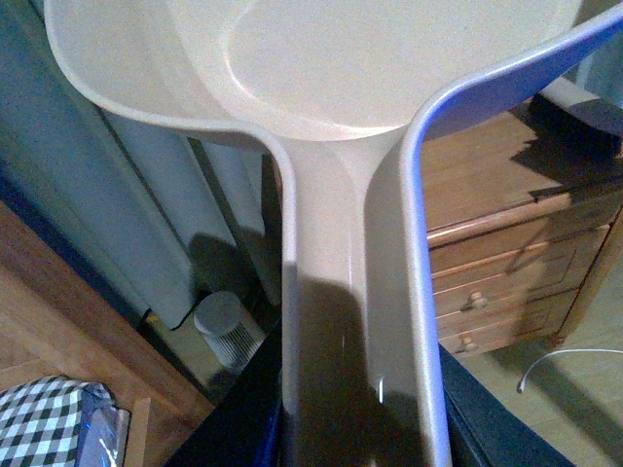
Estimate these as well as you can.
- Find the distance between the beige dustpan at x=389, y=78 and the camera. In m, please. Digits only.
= 0.164
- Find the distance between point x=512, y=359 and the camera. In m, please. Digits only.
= 0.828
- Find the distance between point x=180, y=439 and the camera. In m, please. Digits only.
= 0.553
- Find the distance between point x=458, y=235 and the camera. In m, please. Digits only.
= 0.473
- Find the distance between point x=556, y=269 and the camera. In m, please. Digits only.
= 0.590
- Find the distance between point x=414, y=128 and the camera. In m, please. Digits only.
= 0.075
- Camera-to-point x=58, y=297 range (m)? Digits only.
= 0.384
